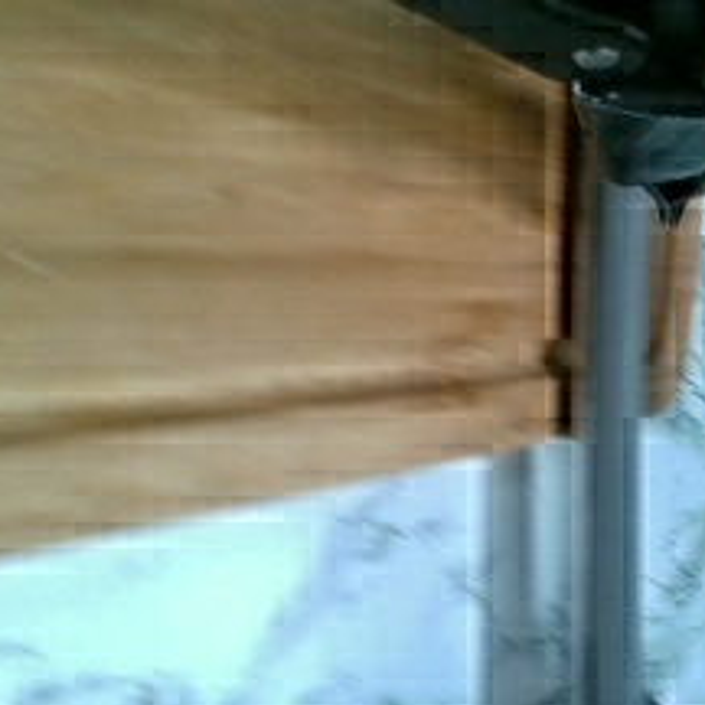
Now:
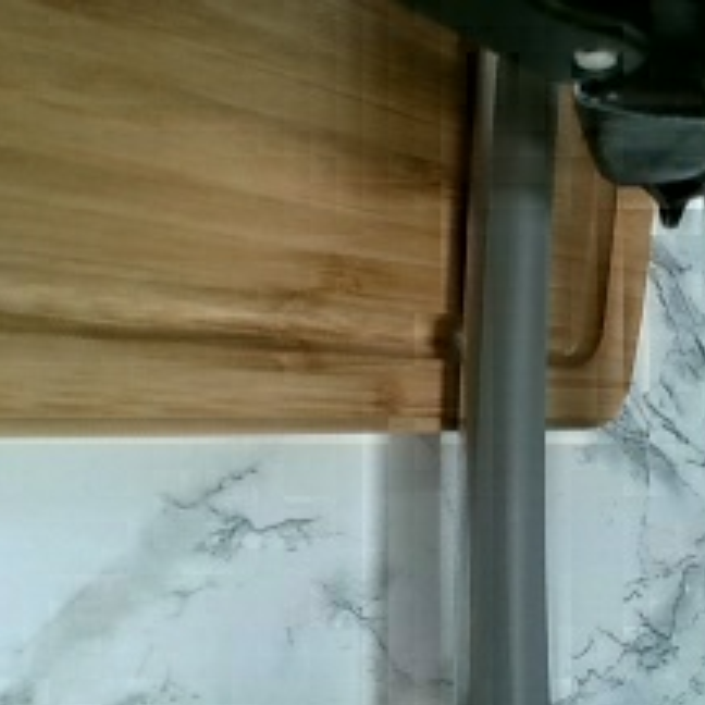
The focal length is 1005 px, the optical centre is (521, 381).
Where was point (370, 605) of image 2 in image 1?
[480, 585]
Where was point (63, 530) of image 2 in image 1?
[267, 556]
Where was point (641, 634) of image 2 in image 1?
[674, 576]
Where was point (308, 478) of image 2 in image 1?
[436, 482]
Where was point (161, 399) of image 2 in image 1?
[363, 451]
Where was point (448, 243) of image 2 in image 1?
[557, 272]
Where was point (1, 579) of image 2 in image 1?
[226, 604]
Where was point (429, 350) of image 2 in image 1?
[544, 371]
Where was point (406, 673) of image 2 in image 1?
[507, 637]
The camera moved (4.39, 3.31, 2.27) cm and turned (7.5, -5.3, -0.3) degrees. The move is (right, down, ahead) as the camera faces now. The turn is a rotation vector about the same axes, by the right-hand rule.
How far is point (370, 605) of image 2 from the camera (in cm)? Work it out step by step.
Match in image 1: (480, 585)
Lens distortion: small
With the camera's turn undone = (480, 585) rotated by (-7.5, 5.3, 0.3) degrees = (572, 727)
Parallax in x = 572 - 370 = 202 px
Pixels from centre = 572 - 521 = 51 px
Depth = (focal length · move right - pixels from centre · move ahead) / parallax = (1005 · 4.39 - 51 · 2.27) / 202 = (4411.95 - 115.77) / 202 = 4296.18 / 202 = 21.3 cm
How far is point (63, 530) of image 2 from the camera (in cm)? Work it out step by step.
Match in image 1: (267, 556)
Lens distortion: small
With the camera's turn undone = (267, 556) rotated by (-7.5, 5.3, 0.3) degrees = (356, 690)
Parallax in x = 356 - 63 = 293 px
Pixels from centre = 356 - 521 = -165 px
Depth = (focal length · move right - pixels from centre · move ahead) / parallax = (1005 · 4.39 - (-165) · 2.27) / 293 = (4411.95 - (-374.55)) / 293 = 4786.5 / 293 = 16.3 cm
